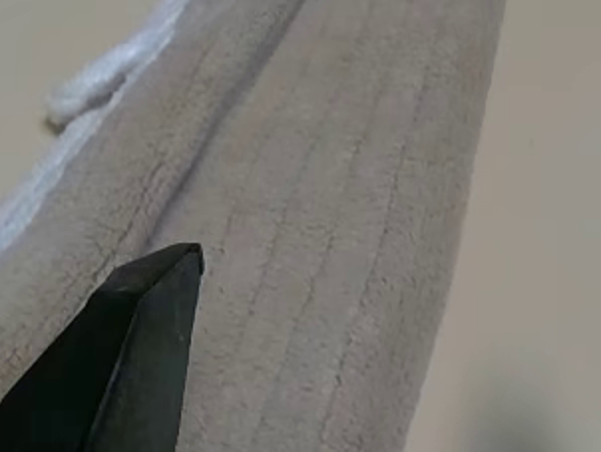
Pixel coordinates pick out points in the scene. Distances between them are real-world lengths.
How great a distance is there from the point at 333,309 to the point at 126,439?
0.090 metres

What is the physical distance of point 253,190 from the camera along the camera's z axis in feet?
0.640

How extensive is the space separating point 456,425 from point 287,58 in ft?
0.389

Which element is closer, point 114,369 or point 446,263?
point 114,369

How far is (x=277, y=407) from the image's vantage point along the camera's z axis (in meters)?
0.160

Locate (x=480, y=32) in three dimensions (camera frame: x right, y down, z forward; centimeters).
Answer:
(5.7, -6.1, 24.0)

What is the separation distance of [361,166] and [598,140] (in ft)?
0.221

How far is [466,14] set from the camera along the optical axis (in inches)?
9.66

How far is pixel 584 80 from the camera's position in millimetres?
226

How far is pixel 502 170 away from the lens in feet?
0.664

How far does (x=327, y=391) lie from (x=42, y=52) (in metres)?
0.143

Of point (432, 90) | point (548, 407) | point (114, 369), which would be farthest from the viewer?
point (432, 90)

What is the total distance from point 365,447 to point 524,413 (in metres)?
0.034

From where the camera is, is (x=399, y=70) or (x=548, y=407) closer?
(x=548, y=407)

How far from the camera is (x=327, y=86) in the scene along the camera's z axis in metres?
0.219

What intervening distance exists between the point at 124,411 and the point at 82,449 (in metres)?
0.011

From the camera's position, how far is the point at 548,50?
235mm

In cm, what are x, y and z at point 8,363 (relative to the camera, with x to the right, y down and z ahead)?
(-5.8, 2.8, 16.2)

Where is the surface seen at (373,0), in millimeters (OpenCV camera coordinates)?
(24, -73, 248)

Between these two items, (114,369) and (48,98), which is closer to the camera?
(114,369)

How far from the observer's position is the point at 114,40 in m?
0.241

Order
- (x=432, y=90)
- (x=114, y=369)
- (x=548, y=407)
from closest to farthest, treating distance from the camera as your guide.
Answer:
(x=114, y=369)
(x=548, y=407)
(x=432, y=90)

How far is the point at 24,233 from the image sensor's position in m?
0.185
